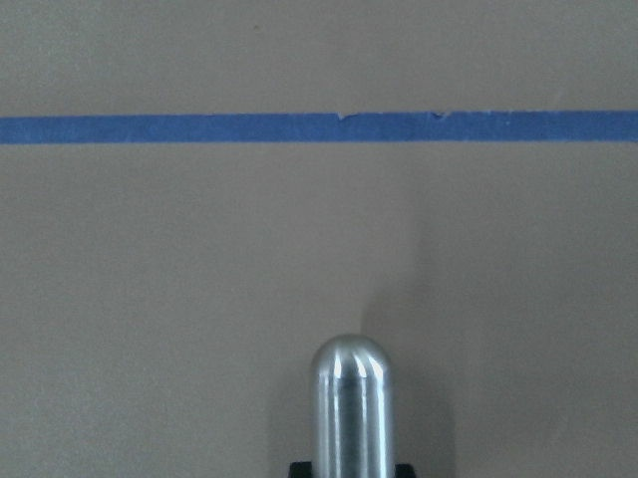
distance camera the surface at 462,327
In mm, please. It's 157 mm away.
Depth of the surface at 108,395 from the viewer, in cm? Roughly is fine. Maybe 17 cm.
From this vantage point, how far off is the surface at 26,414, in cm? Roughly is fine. Close to 18 cm.
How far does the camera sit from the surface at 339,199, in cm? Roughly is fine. It's about 16 cm away.
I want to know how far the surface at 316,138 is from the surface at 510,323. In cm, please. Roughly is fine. Close to 9 cm.
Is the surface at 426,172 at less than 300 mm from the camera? yes
